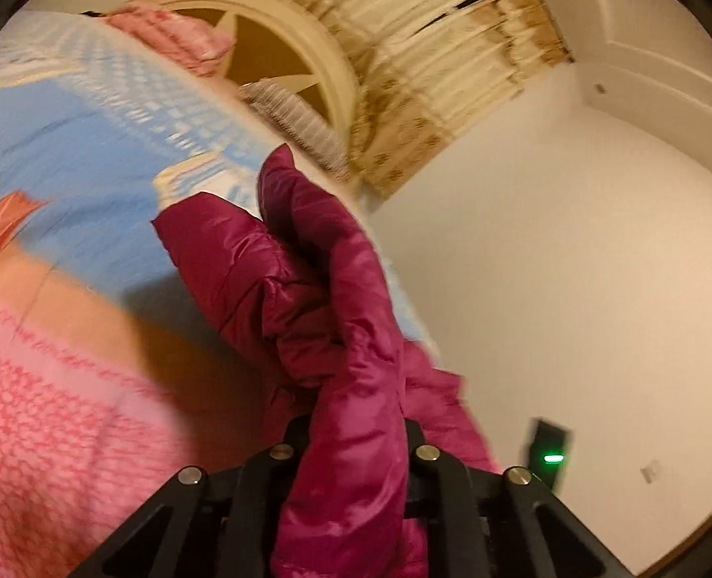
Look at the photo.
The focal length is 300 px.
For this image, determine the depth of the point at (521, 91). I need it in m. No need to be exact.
It's 1.55 m away.
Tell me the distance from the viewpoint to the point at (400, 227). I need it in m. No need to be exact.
Its depth is about 2.07 m.
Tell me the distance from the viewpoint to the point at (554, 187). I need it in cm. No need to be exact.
I'd estimate 159 cm.
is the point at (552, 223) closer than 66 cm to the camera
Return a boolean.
False
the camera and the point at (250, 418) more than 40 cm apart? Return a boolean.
False
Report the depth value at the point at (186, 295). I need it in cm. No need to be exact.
Somewhere near 21 cm.
